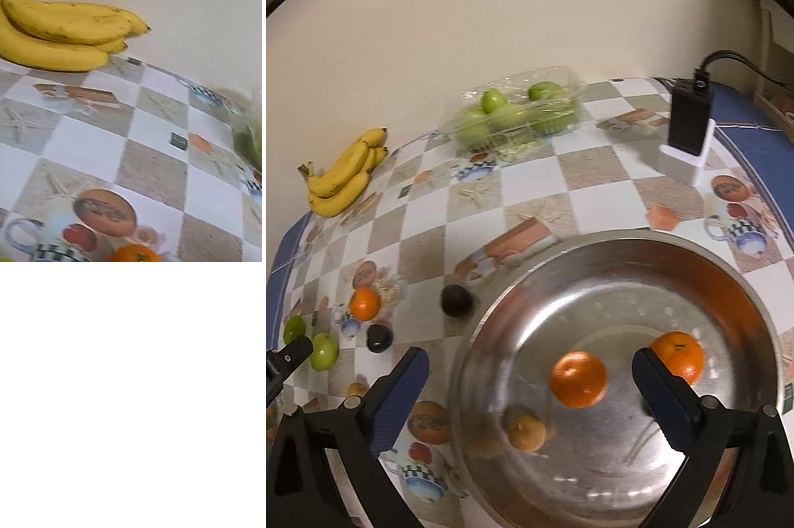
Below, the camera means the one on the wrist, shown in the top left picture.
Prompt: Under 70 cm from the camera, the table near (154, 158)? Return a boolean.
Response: True

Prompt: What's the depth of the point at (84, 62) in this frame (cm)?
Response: Roughly 37.4 cm from the viewpoint.

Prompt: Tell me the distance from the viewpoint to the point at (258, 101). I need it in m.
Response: It's roughly 0.397 m from the lens.

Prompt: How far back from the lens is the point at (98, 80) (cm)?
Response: About 38.8 cm from the camera.

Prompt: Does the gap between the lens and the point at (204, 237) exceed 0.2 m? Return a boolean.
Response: True

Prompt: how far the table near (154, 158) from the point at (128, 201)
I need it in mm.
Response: The distance is about 65 mm.

